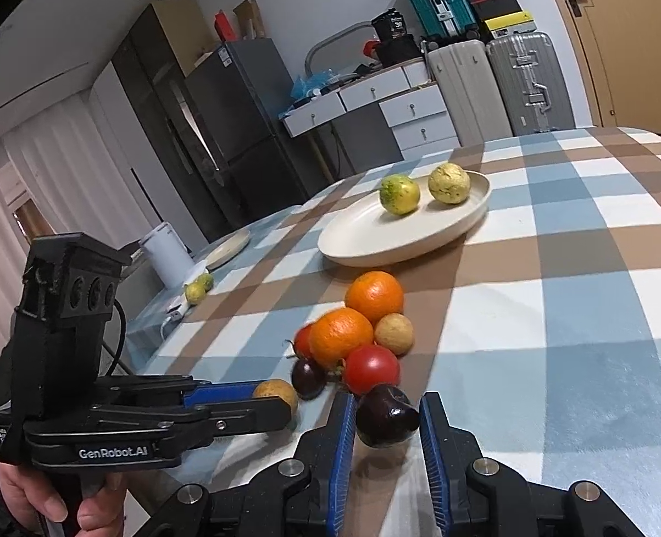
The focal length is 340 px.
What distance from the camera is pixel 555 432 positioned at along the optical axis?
0.374ft

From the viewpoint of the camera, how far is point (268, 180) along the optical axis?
98.37 inches

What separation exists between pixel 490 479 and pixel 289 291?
13.01 inches

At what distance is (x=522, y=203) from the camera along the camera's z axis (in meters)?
0.309

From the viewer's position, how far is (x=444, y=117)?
5.617 ft

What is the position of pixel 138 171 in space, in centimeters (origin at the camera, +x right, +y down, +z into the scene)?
(-216.6, -114.9, 324.0)

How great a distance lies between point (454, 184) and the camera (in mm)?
344

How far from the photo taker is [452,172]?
0.346m

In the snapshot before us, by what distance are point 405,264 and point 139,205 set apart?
398.9cm

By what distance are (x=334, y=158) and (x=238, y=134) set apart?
0.777 m

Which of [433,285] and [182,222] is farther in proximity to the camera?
[182,222]

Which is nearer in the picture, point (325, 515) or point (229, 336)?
point (325, 515)

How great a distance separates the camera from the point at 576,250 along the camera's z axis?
20.9cm

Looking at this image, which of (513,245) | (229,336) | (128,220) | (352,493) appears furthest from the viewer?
(128,220)

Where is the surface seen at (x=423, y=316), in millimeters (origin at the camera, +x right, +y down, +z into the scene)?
(66, 34, 232)

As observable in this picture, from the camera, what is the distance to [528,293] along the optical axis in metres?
0.199

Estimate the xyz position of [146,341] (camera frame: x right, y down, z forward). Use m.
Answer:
(-0.648, 0.221, 1.033)

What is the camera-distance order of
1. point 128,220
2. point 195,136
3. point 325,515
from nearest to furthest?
point 325,515 < point 195,136 < point 128,220

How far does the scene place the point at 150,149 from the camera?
2987 millimetres

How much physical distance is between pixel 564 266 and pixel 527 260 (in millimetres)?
31

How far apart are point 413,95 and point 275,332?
1825 millimetres

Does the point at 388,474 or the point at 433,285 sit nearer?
the point at 388,474

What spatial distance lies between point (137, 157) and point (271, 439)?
12.655 ft
